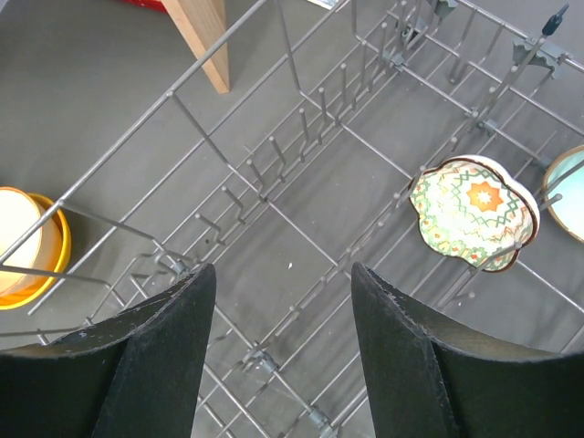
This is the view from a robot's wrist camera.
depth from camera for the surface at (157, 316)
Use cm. 8.9 centimeters
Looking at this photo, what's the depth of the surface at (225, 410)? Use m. 0.350 meters
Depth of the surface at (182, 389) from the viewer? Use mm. 101 millimeters
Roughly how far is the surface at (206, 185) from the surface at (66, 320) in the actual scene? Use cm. 22.2 centimeters
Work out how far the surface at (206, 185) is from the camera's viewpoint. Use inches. 16.4 inches
